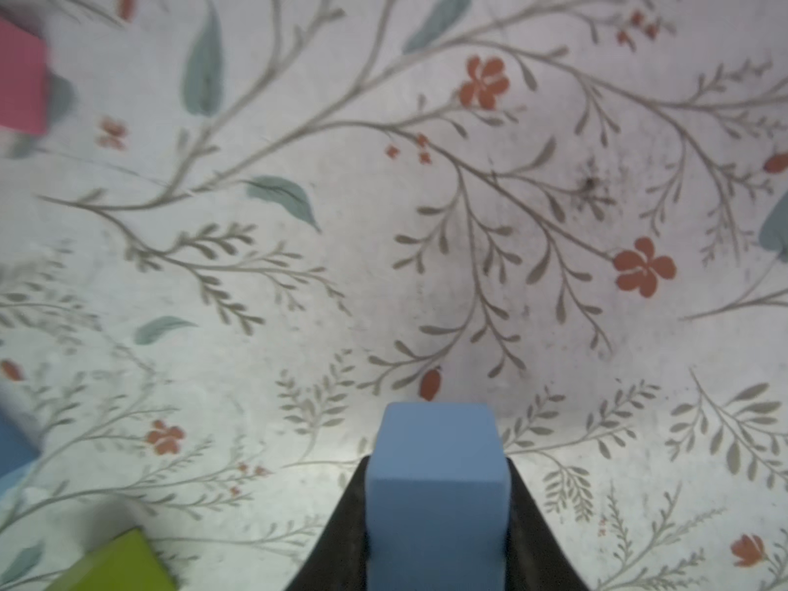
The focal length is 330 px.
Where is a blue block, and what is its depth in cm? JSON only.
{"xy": [438, 485], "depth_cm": 6.7}
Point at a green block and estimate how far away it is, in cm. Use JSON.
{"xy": [119, 567], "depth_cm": 12.0}
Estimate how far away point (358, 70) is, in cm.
10.7
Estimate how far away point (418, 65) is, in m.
0.106
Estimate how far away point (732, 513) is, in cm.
11.8
